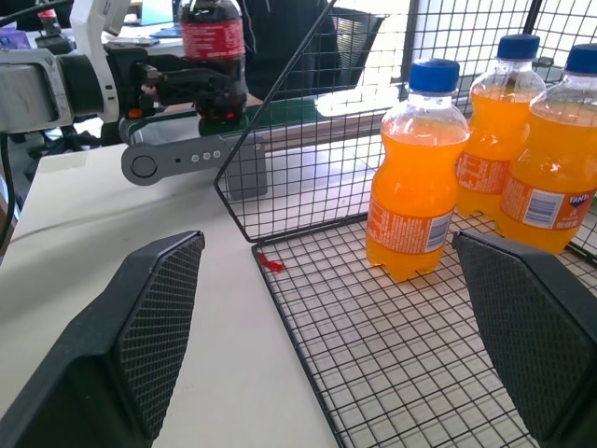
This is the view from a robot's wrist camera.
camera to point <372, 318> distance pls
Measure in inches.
approximately 10.5 inches
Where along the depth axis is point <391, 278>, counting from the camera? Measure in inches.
approximately 11.8 inches
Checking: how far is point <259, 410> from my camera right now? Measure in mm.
approximately 213 millimeters
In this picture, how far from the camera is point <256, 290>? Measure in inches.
approximately 11.5 inches
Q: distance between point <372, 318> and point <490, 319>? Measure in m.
approximately 0.189 meters
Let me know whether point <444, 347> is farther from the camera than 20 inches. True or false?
false
